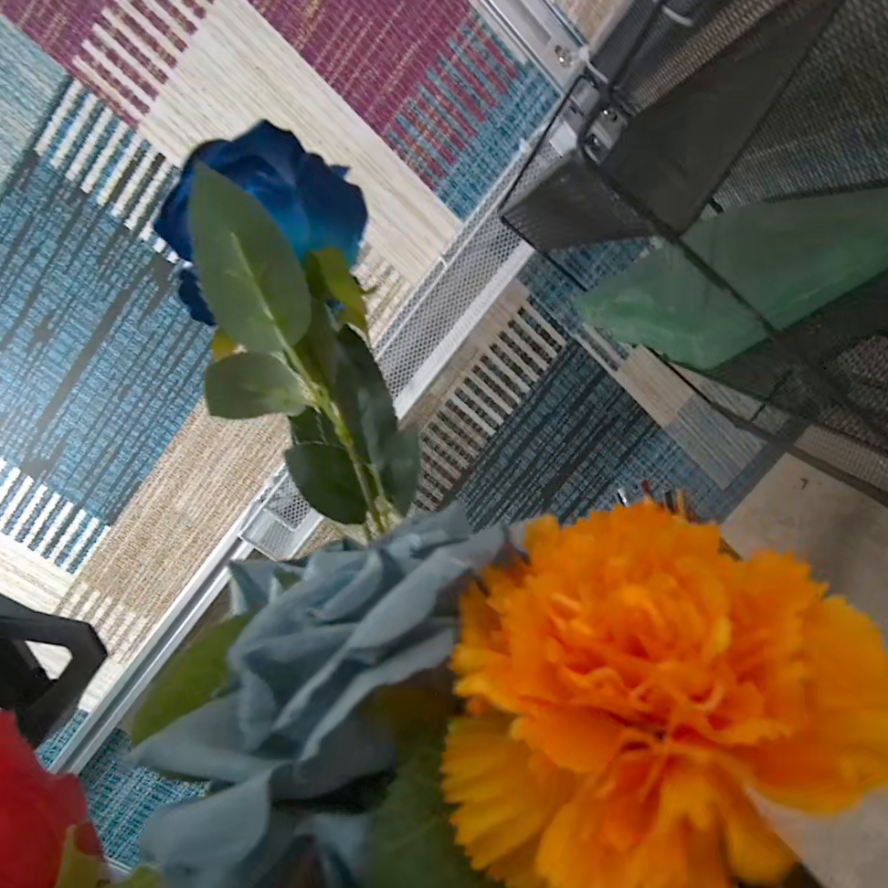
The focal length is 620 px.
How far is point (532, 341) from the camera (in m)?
0.656
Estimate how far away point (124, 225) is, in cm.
56.8
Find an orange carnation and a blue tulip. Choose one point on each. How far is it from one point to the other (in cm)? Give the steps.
Orange carnation: at (665, 675), depth: about 8.5 cm
Blue tulip: at (306, 192), depth: about 21.7 cm
Offset across the image: about 16.1 cm
Depth offset = 21.7 - 8.5 = 13.2 cm
Total distance = sqrt(offset across the image^2 + depth offset^2) = sqrt(16.1^2 + 13.2^2) = 20.8 cm
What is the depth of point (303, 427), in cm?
24.3
